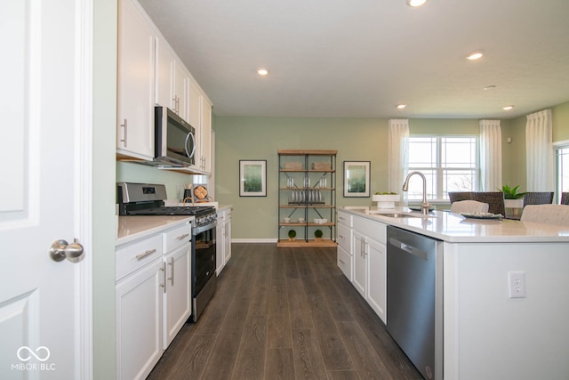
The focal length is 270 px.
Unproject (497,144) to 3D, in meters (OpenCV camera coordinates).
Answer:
(4.42, -0.94, 5.54)

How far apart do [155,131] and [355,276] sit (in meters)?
2.33

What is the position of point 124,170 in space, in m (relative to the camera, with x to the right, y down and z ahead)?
(-1.39, -0.17, 2.32)

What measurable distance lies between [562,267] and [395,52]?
2.51m

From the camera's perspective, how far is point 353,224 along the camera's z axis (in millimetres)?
2848

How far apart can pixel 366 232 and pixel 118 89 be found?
218cm

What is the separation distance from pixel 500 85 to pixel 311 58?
2923 millimetres

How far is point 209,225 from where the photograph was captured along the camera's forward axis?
100 inches

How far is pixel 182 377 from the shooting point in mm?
1537

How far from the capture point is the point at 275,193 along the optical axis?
5492mm

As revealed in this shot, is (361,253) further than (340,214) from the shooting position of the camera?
No

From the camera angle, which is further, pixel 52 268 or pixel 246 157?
pixel 246 157

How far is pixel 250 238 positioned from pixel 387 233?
3.87 m

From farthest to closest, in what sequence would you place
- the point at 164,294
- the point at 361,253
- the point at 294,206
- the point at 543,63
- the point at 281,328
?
1. the point at 294,206
2. the point at 543,63
3. the point at 361,253
4. the point at 281,328
5. the point at 164,294

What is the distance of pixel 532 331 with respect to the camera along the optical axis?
1226 millimetres

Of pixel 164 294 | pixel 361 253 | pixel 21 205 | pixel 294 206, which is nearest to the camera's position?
pixel 21 205

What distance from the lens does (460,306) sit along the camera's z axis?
1226 mm

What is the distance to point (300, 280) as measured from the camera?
3.18 metres

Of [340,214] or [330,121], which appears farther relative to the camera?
[330,121]

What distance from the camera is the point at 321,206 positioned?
5207mm

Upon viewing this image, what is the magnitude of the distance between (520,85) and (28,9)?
5268 millimetres

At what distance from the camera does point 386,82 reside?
3.72m

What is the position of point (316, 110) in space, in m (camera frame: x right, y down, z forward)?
(0.62, -1.50, 5.07)
